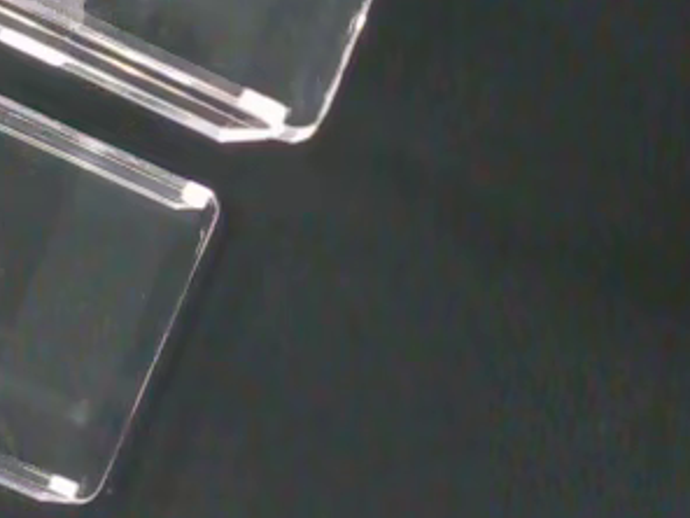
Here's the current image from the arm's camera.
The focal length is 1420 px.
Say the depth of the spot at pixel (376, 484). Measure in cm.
39.2 cm.
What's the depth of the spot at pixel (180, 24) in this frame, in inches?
8.3 in.
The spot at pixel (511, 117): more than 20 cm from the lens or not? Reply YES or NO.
YES.
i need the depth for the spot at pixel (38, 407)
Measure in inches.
14.6 in.
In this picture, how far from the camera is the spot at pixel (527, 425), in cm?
41.4 cm.
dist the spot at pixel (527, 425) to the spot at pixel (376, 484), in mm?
51 mm.
